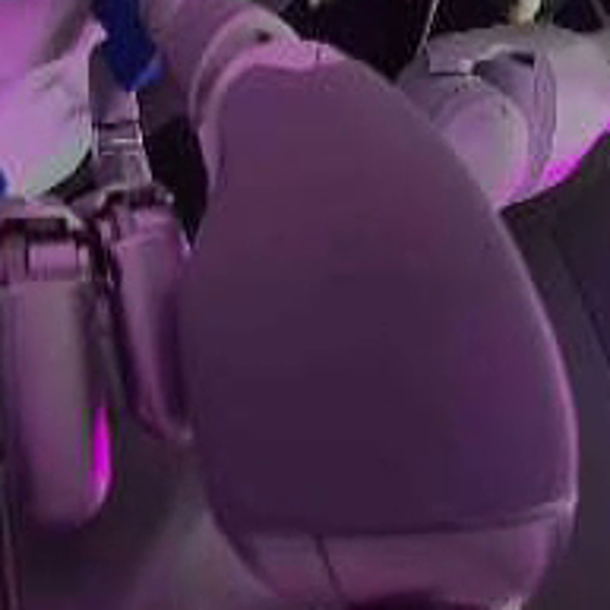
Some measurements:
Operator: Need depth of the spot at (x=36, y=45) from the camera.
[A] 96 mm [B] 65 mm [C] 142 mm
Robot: A
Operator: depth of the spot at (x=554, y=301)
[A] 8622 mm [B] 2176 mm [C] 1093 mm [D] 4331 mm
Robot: B
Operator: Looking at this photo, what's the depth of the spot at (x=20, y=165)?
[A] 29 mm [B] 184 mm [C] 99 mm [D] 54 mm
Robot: B
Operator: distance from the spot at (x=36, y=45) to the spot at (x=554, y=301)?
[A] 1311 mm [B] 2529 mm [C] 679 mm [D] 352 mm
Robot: B
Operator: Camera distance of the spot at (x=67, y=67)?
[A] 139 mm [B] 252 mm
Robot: A
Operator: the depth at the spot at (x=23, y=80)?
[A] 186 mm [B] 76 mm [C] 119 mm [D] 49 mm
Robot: C
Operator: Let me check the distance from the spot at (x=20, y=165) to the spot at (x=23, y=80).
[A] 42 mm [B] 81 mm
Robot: B
